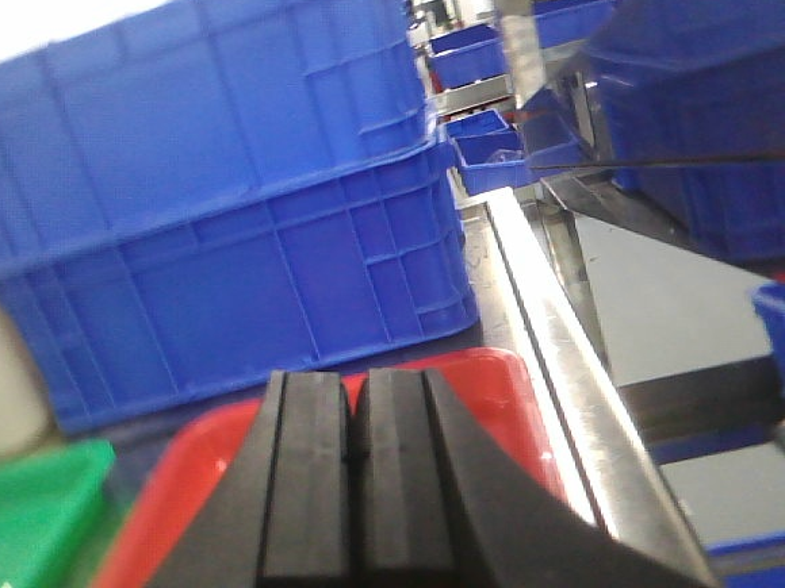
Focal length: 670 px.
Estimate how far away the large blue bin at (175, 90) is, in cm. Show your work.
Physical size ≈ 15.8 cm
Endpoints: (147, 12), (217, 208)
Size in pixels = √((217 - 147)² + (208 - 12)²) = 208 px
Distance from the camera = focal length · physical size / size in pixels = 670 · 15.8 / 208 = 50.9 cm
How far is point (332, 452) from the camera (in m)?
0.090
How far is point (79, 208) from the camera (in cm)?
56.6
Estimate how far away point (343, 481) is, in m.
0.085
